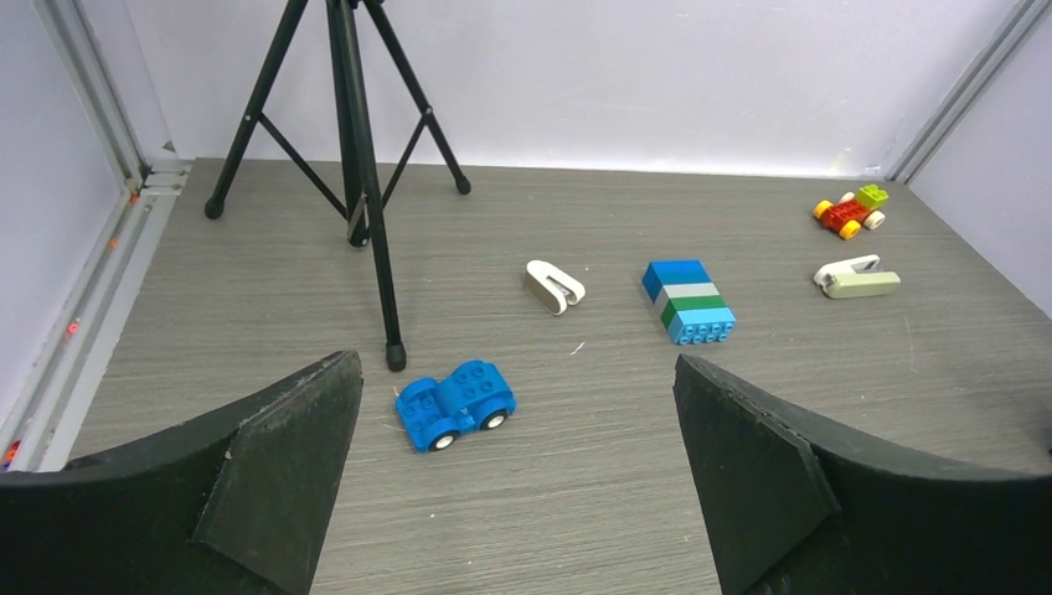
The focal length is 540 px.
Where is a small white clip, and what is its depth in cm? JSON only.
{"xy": [557, 290], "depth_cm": 56.7}
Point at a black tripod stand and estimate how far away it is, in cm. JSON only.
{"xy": [341, 37], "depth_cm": 41.3}
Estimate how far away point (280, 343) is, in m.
0.50
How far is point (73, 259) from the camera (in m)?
0.56
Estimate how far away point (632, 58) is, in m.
0.71
